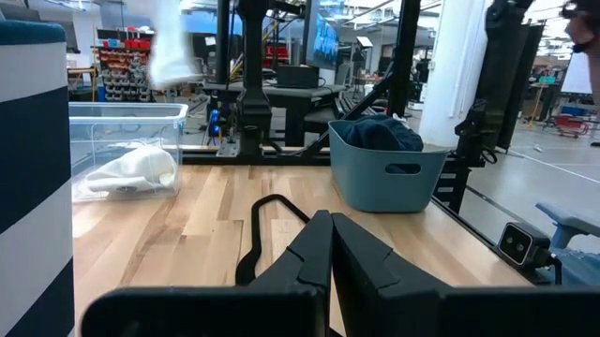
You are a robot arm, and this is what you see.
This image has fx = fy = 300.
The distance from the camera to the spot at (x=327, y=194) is 25.7 in.
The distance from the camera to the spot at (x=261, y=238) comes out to 19.0 in.
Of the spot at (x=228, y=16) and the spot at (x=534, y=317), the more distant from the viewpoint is the spot at (x=228, y=16).
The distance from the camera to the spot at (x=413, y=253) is 18.3 in.
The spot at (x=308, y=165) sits 32.4 in from the camera.
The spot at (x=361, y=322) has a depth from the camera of 2.7 in.
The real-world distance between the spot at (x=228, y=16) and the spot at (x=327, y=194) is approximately 40.2 in.
